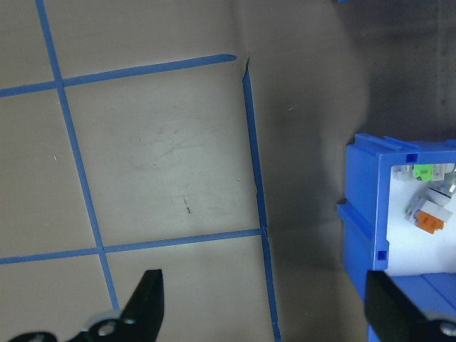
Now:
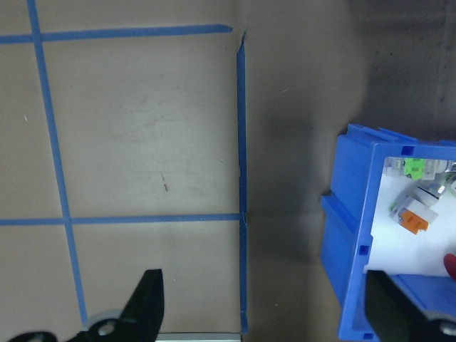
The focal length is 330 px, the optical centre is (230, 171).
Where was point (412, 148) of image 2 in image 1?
[415, 155]
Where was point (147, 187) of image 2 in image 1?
[171, 211]
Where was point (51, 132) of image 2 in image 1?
[79, 169]
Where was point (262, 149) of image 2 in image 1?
[275, 166]
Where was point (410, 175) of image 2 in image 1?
[419, 178]
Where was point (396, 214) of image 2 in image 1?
[411, 216]
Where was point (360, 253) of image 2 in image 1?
[379, 258]
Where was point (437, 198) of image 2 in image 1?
[450, 197]
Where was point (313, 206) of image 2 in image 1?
[330, 215]
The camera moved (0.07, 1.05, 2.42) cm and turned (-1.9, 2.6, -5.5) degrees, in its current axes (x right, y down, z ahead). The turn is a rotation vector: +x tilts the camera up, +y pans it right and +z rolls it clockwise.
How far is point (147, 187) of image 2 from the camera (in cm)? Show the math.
Same point in image 1: (171, 211)
Lens distortion: small
Without the rotation = (171, 211) rotated by (1.9, -2.6, 5.5) degrees = (153, 194)
Parallax in y = 194 − 187 = 7 px, too small to triangulate
Depth by eye ≈ 43.7 cm
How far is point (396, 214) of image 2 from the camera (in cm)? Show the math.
Same point in image 1: (411, 216)
Lens distortion: small
Without the rotation = (411, 216) rotated by (1.9, -2.6, 5.5) degrees = (387, 220)
Parallax in x = 387 − 396 = -9 px, too small to triangulate
Depth by eye ≈ 39.4 cm
